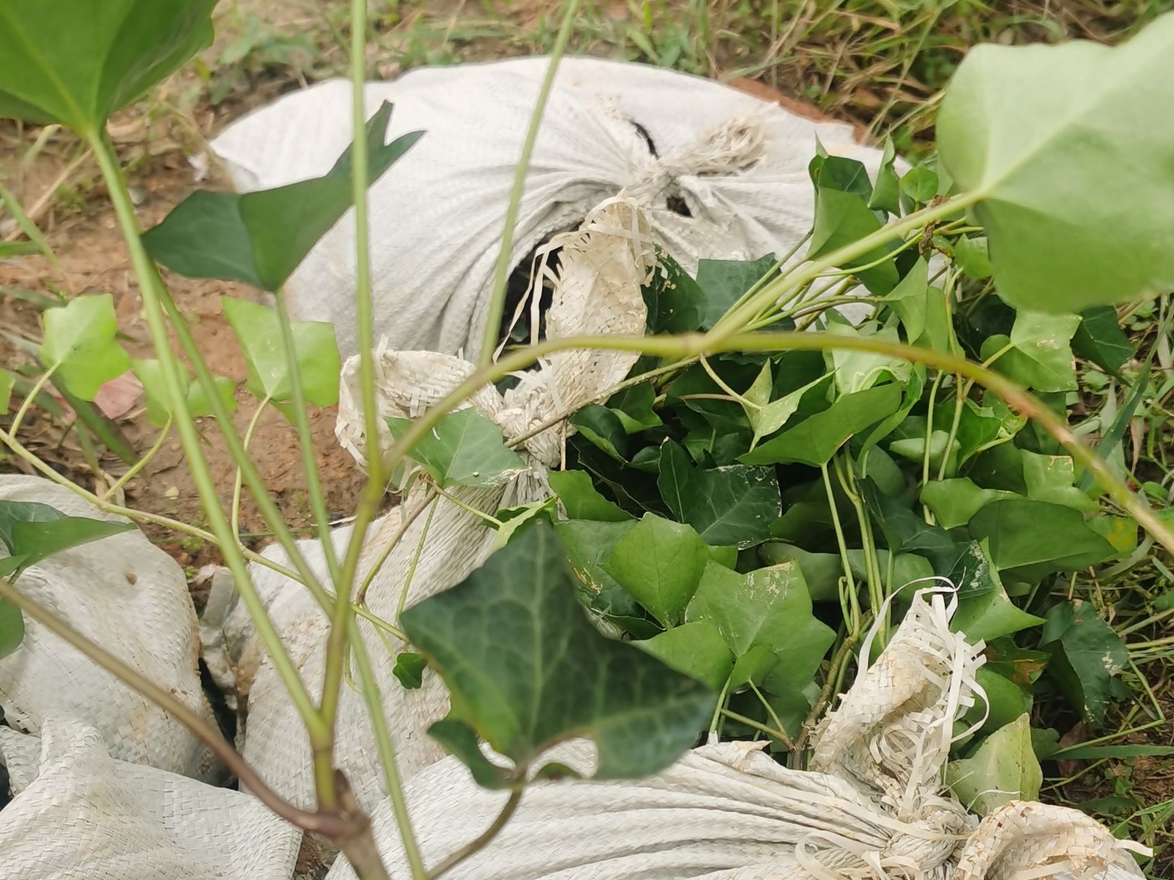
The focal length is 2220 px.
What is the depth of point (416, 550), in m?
0.692
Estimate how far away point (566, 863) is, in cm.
60.1
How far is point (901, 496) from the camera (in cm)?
68.8
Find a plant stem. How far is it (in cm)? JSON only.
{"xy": [193, 443], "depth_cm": 47.5}
